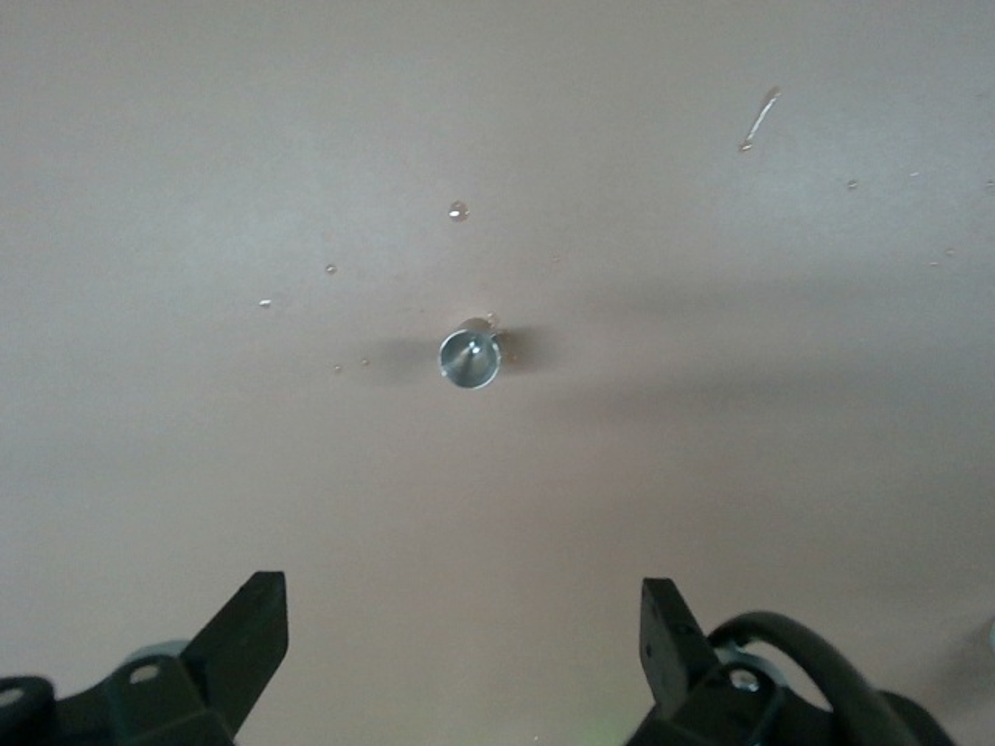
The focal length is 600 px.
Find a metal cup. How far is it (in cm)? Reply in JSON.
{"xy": [468, 356], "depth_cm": 49.0}
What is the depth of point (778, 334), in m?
0.591
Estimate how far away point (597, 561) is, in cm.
64.1
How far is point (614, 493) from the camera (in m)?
0.626
